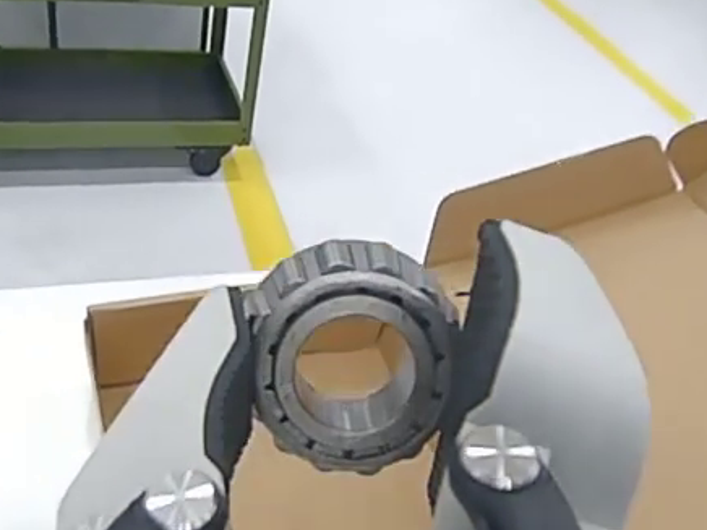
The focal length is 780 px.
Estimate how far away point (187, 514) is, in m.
0.086
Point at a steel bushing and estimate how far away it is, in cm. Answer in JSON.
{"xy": [365, 284], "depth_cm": 12.7}
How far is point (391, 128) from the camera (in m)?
1.874
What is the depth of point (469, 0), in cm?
251.8
